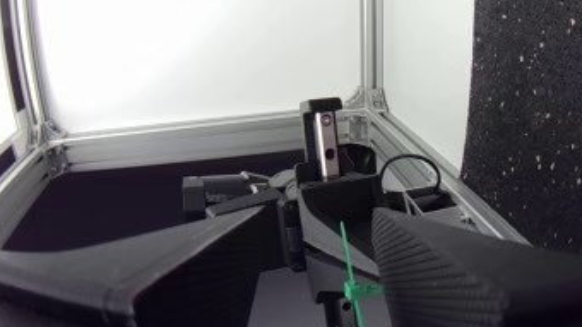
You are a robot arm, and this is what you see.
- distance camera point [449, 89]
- 536 mm.
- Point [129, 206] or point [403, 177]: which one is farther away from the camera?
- Point [129, 206].
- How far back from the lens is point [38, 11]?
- 674 mm.
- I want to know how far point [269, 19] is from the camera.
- 760 mm.
